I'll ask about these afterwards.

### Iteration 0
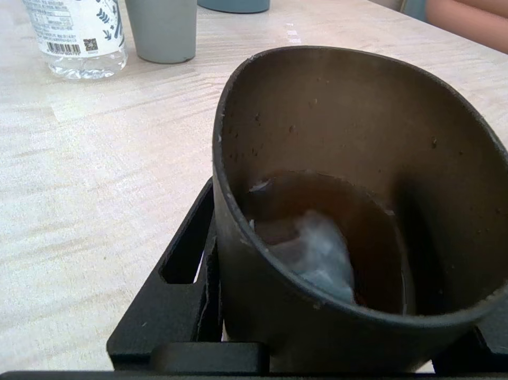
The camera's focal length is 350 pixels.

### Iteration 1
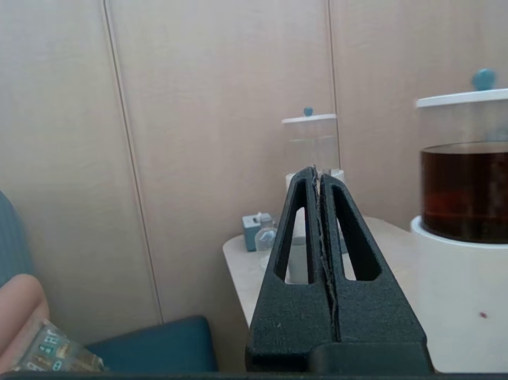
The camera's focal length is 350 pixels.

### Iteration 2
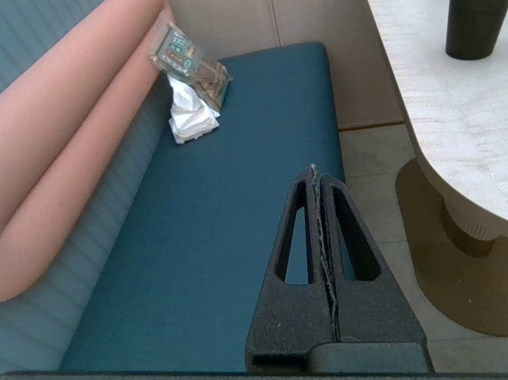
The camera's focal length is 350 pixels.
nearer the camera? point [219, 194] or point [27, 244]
Point [27, 244] is nearer the lens.
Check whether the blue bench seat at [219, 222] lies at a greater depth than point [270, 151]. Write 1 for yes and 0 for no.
0
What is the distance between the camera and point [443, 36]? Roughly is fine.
Roughly 512 mm from the viewpoint.
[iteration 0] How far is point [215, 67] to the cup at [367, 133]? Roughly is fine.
Straight line: 307 mm.
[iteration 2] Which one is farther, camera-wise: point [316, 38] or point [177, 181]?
Point [316, 38], it's more distant.
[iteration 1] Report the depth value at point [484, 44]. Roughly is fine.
1545 mm or so.
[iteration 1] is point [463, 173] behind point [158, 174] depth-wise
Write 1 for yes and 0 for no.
0
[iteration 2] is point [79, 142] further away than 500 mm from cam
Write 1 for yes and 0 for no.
1
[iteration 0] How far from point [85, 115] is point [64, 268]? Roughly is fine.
Approximately 160 mm.
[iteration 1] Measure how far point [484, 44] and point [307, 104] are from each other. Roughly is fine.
About 939 mm.
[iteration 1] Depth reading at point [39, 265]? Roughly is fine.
It's about 1316 mm away.
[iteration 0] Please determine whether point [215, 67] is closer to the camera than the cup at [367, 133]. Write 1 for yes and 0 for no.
0
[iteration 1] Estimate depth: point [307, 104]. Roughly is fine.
1432 mm, roughly.
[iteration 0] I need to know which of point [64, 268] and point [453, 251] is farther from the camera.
Point [64, 268] is the more distant one.
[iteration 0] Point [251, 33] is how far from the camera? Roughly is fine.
It's about 488 mm away.
